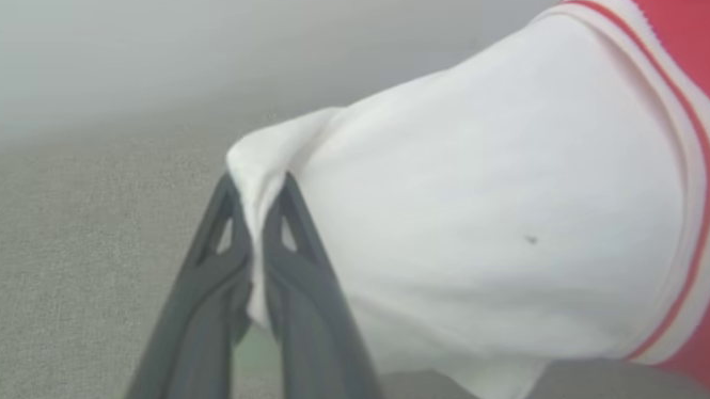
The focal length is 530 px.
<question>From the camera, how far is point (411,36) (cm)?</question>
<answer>61.2 cm from the camera.</answer>
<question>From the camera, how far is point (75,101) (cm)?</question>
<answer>55.1 cm from the camera.</answer>
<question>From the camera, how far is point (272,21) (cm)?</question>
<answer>54.8 cm from the camera.</answer>
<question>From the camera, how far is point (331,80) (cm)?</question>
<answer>62.6 cm from the camera.</answer>
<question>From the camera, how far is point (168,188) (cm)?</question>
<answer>38.4 cm from the camera.</answer>
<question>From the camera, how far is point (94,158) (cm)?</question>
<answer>41.3 cm from the camera.</answer>
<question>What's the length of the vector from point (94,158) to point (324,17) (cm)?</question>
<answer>Best guess: 29.1 cm.</answer>
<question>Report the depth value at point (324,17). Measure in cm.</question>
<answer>The depth is 56.2 cm.</answer>
